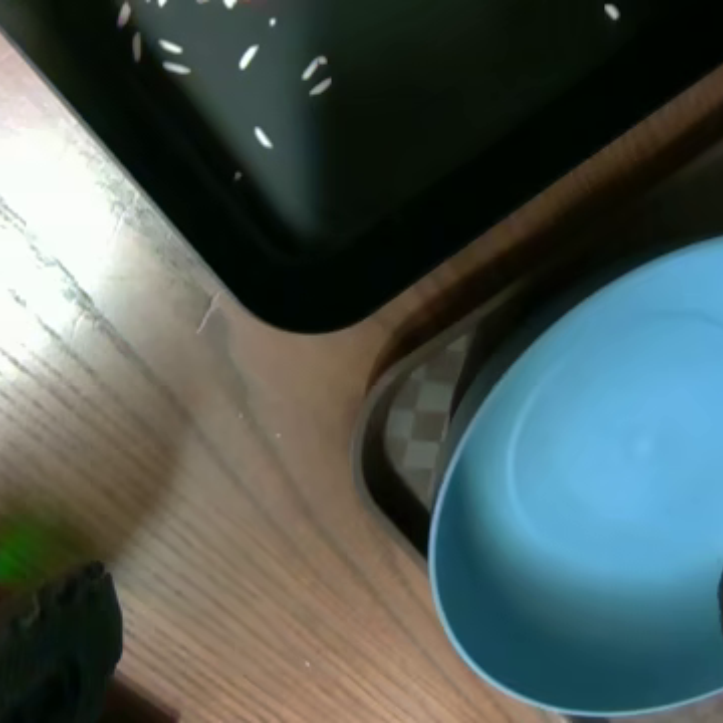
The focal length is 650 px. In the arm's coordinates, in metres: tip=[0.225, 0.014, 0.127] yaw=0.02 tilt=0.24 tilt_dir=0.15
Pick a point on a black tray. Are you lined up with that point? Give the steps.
Black tray: pixel (312, 284)
Spot straight below the gripper: (331, 341)
Error right in the picture ≈ -0.002 m
Error up in the picture ≈ 0.008 m
Picture right, in the arm's axes = (cos(yaw), sin(yaw)) = (cos(0.02), sin(0.02)) = (1.000, 0.020)
Picture up, in the arm's axes = (-sin(yaw), cos(yaw)) = (-0.020, 1.000)
Move = error right * picture right + error up * picture up = -0.002 * (1.000, 0.020) + 0.008 * (-0.020, 1.000) = (-0.002, 0.008) m
Target = tip + move = (0.225, 0.014) + (-0.002, 0.008) = (0.223, 0.022) m
Distance to move = sqrt((-0.002)^2 + 0.008^2) = 0.008 m
Lined up (within 0.02 m)? 0.008 < 0.02, so yes
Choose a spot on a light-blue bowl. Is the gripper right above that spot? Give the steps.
Light-blue bowl: pixel (713, 424)
Spot straight below the gripper: (331, 341)
Error right in the picture ≈ 0.160 m
Error up in the picture ≈ -0.063 m
Picture right, in the arm's axes = (cos(yaw), sin(yaw)) = (cos(0.02), sin(0.02)) = (1.000, 0.020)
Picture up, in the arm's axes = (-sin(yaw), cos(yaw)) = (-0.020, 1.000)
Move = error right * picture right + error up * picture up = 0.160 * (1.000, 0.020) + (-0.063) * (-0.020, 1.000) = (0.161, -0.060) m
Target = tip + move = (0.225, 0.014) + (0.161, -0.060) = (0.386, -0.046) m
Distance to move = sqrt(0.161^2 + (-0.060)^2) = 0.172 m
Lined up (within 0.02 m)? 0.172 >= 0.02, so no
